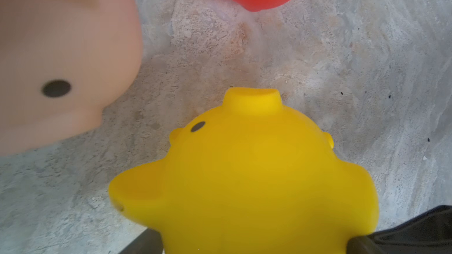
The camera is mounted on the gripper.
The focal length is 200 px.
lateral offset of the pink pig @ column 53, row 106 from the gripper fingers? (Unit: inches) The off-center distance of the pink pig @ column 53, row 106 from the gripper centerline is 2.5 in left.
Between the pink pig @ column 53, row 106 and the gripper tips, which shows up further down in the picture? The gripper tips are further down in the picture.
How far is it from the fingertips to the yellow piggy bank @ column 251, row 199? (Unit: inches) The Euclidean distance from the gripper fingertips to the yellow piggy bank @ column 251, row 199 is 1.3 in.
